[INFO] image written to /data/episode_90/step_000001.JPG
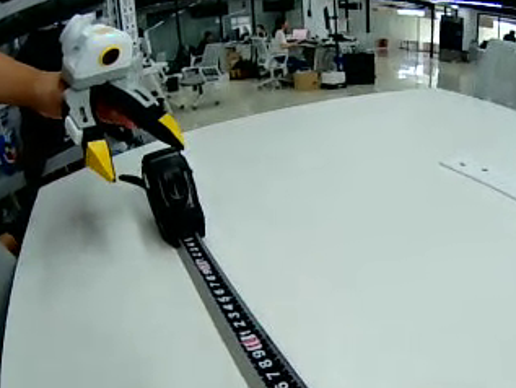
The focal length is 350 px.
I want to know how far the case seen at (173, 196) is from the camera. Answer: ~32.1 cm.
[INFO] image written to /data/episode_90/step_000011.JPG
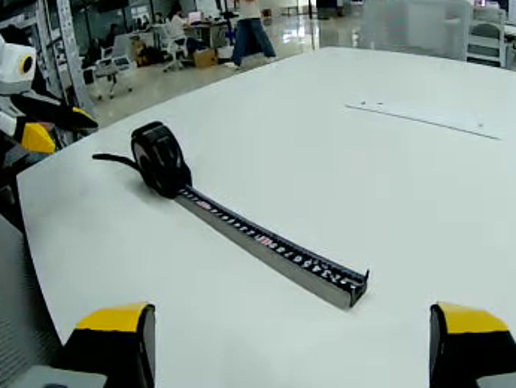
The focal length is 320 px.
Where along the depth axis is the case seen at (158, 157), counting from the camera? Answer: ~36.8 cm.
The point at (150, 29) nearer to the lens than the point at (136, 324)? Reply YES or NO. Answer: NO.
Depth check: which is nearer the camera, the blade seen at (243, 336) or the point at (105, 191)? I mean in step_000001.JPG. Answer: The blade seen at (243, 336).
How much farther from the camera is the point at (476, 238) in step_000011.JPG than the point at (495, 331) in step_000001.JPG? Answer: 6.4 cm.
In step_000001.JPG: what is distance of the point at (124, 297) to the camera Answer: ~27.9 cm.
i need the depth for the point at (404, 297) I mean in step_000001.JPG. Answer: ~23.7 cm.
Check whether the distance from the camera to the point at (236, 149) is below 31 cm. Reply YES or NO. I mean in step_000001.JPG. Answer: NO.
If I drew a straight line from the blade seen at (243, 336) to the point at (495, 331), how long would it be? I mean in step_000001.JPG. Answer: ~18.2 cm.
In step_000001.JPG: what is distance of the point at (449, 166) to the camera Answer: ~44.5 cm.
